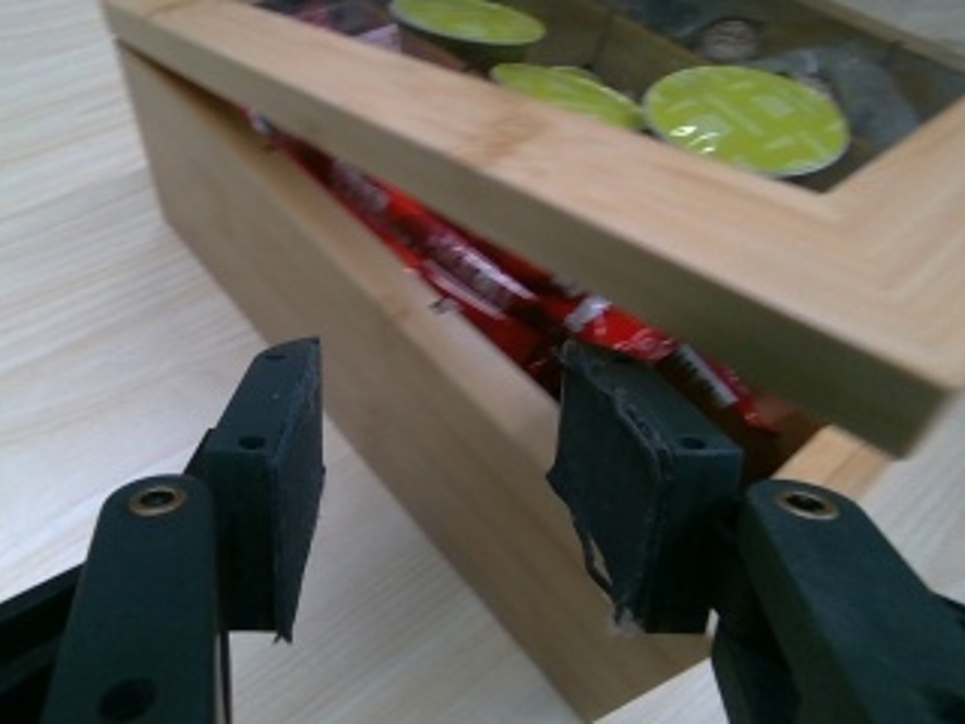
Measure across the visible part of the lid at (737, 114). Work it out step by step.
Actual size ≈ 5.4 cm
Edges: (651, 87), (846, 148)
Apparent size = √((846 - 651)² + (148 - 87)²) = 204 px
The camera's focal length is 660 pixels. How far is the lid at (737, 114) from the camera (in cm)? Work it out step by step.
Depth = focal length · actual size / apparent size = 660 · 5.4 / 204 = 17.5 cm
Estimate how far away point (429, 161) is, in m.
0.10
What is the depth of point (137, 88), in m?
0.21
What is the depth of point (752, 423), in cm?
14.2
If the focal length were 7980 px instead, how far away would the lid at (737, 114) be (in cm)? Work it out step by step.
Depth = focal length · actual size / apparent size = 7980 · 5.4 / 204 = 211.2 cm
